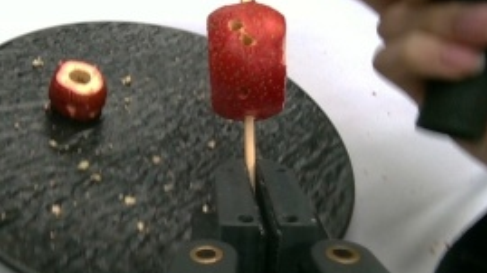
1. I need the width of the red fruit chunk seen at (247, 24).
1.8cm
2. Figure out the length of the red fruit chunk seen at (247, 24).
2.6cm
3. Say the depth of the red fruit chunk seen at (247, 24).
9.0cm
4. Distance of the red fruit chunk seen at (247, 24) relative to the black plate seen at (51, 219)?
11.3cm
